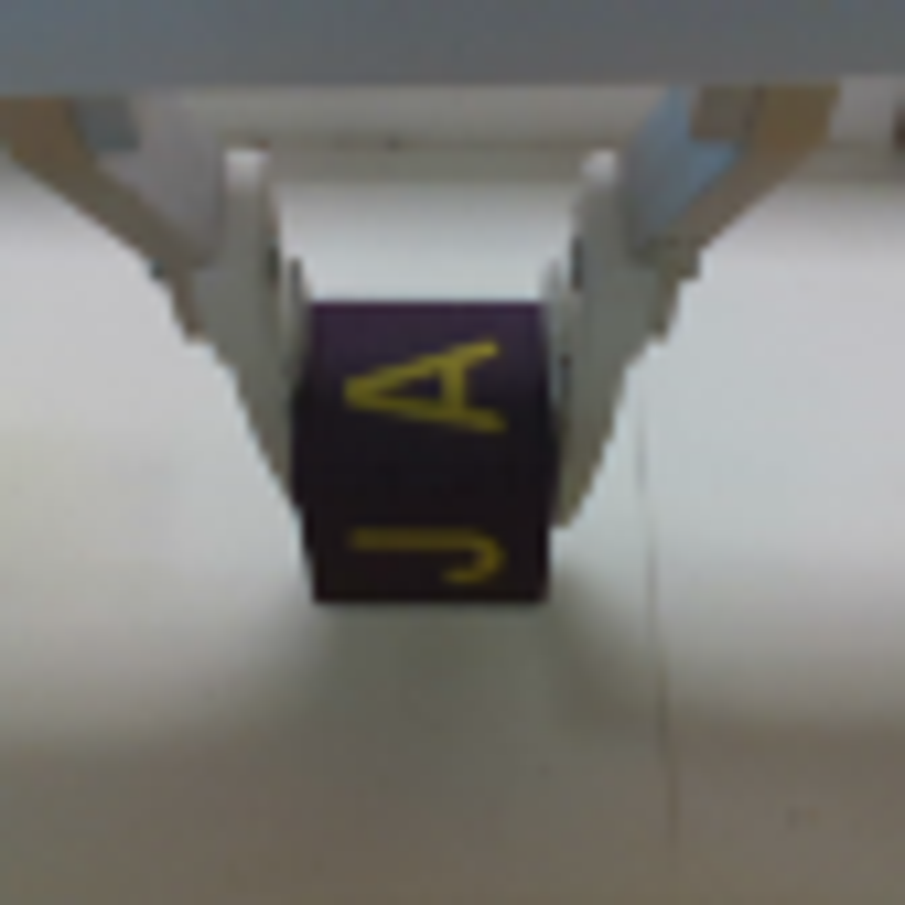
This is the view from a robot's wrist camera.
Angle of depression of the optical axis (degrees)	51
